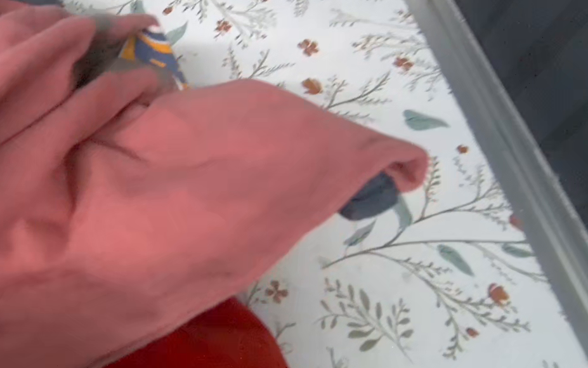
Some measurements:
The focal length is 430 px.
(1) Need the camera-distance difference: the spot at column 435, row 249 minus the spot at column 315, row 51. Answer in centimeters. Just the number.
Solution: -6.3
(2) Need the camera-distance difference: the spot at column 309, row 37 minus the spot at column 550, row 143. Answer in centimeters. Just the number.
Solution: -5.5
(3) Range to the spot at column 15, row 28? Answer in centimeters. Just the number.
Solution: 11.8
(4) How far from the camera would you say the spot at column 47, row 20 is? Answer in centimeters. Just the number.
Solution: 13.2
